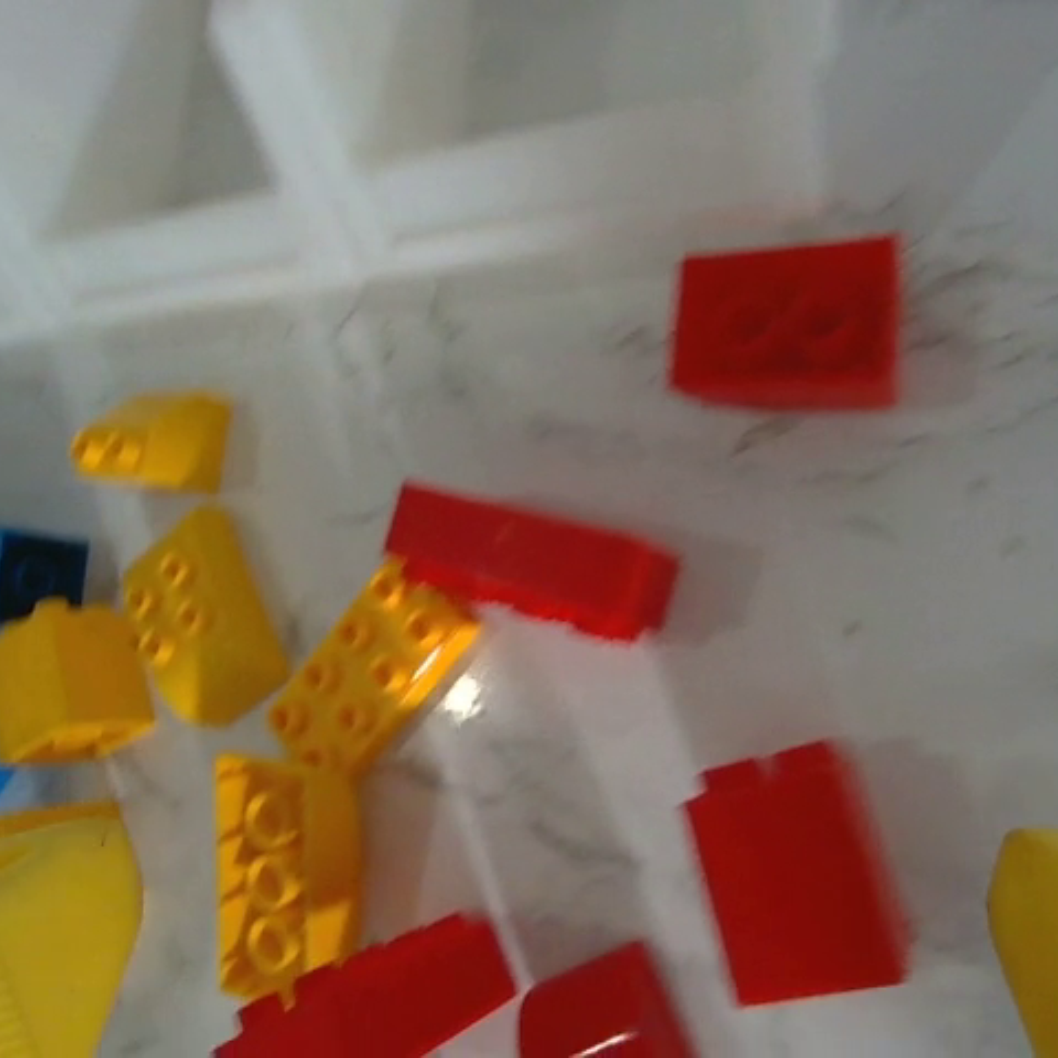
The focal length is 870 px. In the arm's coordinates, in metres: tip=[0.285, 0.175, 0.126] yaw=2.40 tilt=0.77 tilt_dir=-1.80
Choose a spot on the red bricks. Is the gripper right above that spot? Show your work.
Red bricks: pixel (527, 554)
Spot straight below the gripper: (748, 813)
Gap right in the picture ≈ -0.047 m
Gap up in the picture ≈ 0.053 m
Picture right, in the arm's axes = (cos(yaw), sin(yaw)) = (cos(2.40), sin(2.40)) = (-0.737, 0.675)
Picture up, in the arm's axes = (-sin(yaw), cos(yaw)) = (-0.675, -0.737)
Move = gap right × picture right + gap up × picture up = -0.047 × (-0.737, 0.675) + 0.053 × (-0.675, -0.737) = (-0.001, -0.071) m
New position = tip + move = (0.285, 0.175) + (-0.001, -0.071) = (0.284, 0.104) m
Length of the move = √((-0.001)² + (-0.071)²) = 0.071 m
Lined up (within 0.02 m)? 0.071 ≥ 0.02, so no
